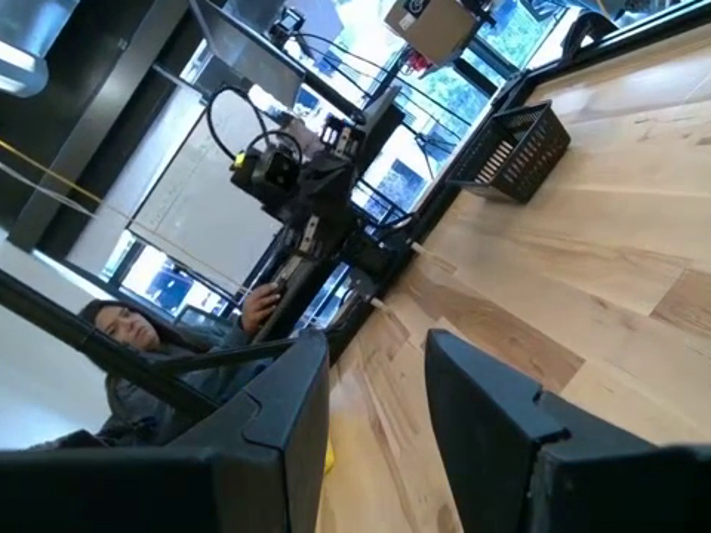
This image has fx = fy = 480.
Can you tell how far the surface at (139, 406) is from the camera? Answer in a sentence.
The camera is separated from the surface at (139, 406) by 4.3 feet.
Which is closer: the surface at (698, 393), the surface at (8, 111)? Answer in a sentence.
Of the surface at (8, 111) and the surface at (698, 393), the one nearer the lens is the surface at (698, 393).
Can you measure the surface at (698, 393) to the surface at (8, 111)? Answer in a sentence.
The Euclidean distance from the surface at (698, 393) to the surface at (8, 111) measures 11.9 feet.
